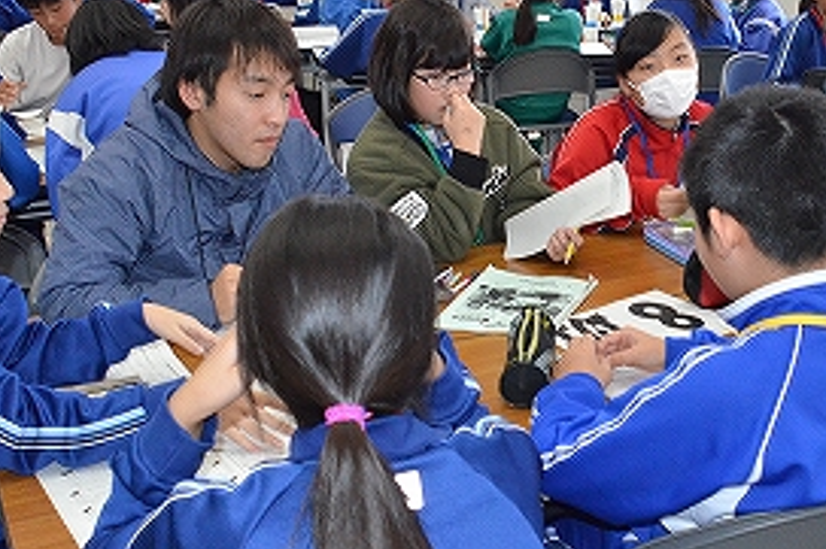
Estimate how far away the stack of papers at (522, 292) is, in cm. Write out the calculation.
Endpoints: (437, 325), (596, 282)
Physical size ~ 28.7 cm
Apparent size = sqrt((596 - 437)**2 + (325 - 282)**2) = 165 px
Focal length ~ 1120 px
Distance = focal length * physical size / apparent size = 1120 * 28.7 / 165 = 194.8 cm
